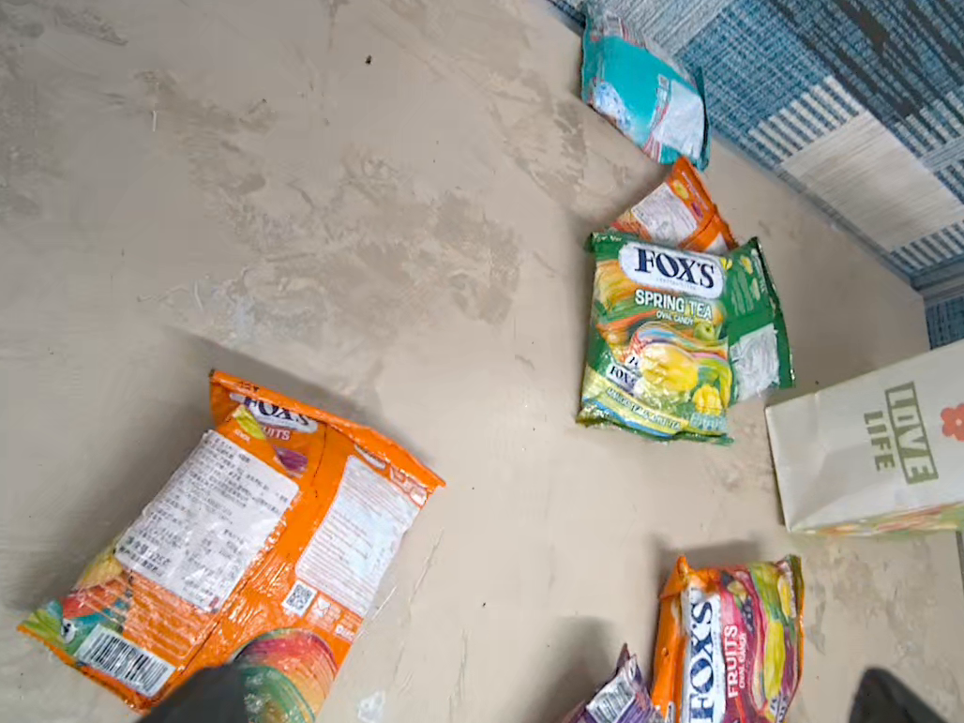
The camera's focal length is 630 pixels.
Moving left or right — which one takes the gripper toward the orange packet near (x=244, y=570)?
left
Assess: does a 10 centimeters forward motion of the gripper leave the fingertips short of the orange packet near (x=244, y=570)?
yes
